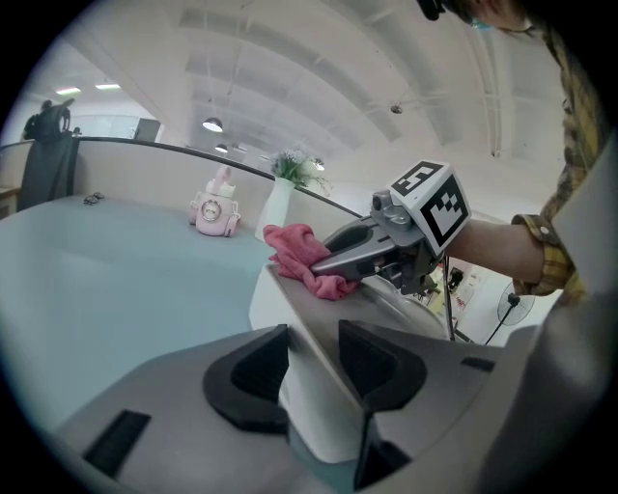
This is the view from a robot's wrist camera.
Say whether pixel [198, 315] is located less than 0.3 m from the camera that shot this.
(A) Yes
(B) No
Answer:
A
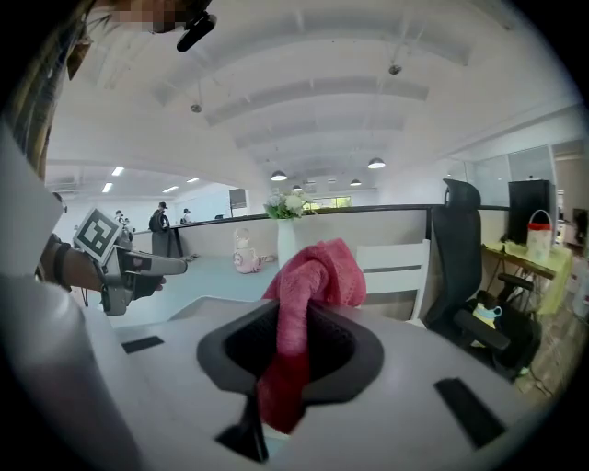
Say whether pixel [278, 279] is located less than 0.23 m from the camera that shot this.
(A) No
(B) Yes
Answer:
B
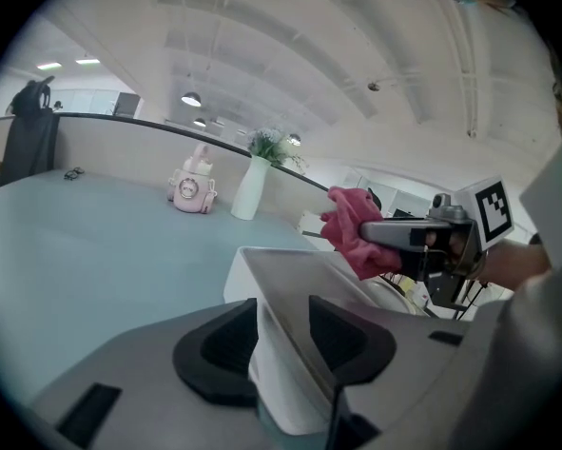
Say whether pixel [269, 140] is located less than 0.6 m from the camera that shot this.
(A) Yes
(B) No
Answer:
A
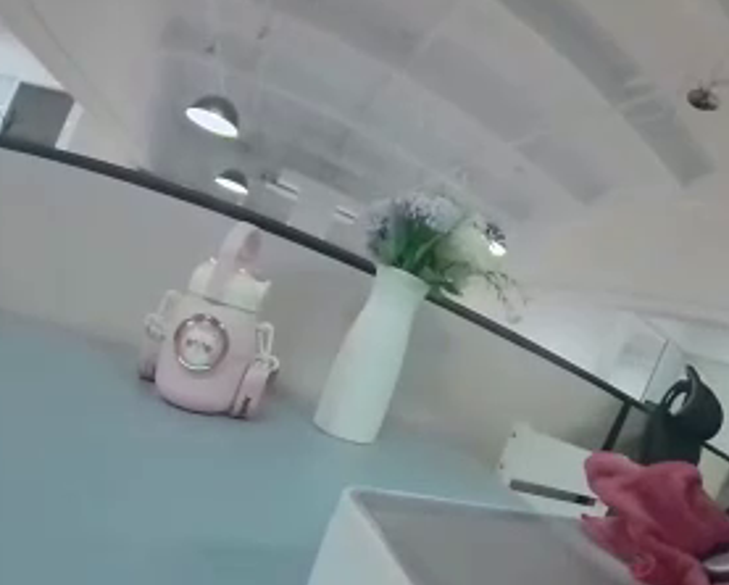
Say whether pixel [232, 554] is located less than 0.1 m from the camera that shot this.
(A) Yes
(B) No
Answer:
B
